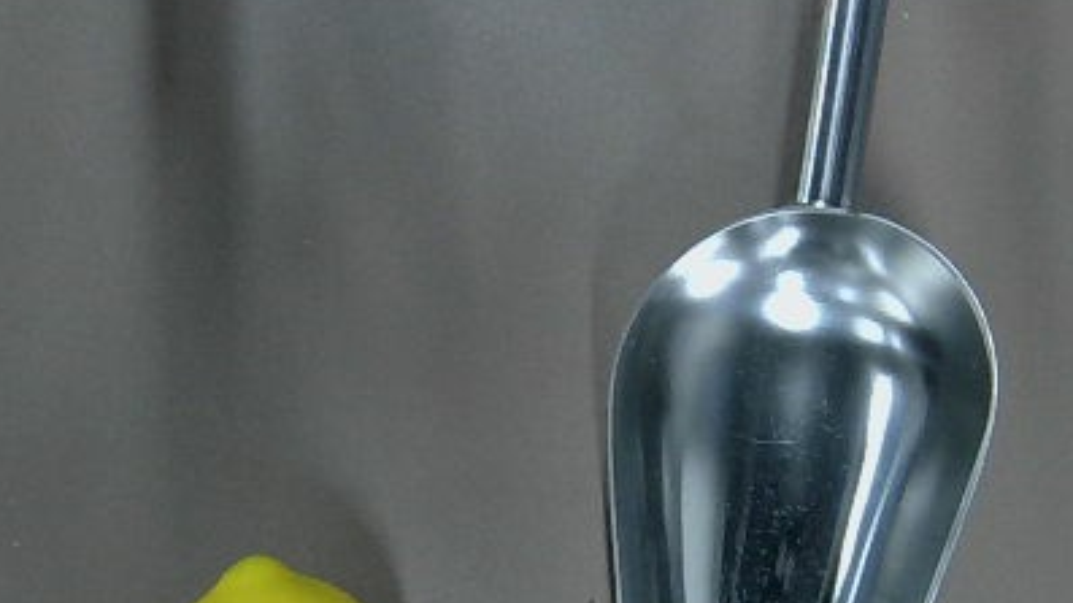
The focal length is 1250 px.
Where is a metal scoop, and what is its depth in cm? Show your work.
Pixel: (804, 369)
Edge pixels: (695, 249), (990, 347)
Apparent size = sqrt((990 - 695)^2 + (347 - 249)^2) = 311 px
Actual size ≈ 7.8 cm
Depth = focal length * actual size / apparent size = 1250 * 7.8 / 311 = 31.4 cm
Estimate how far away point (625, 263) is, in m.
0.354
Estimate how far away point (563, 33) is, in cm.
35.6
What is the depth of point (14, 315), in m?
0.354
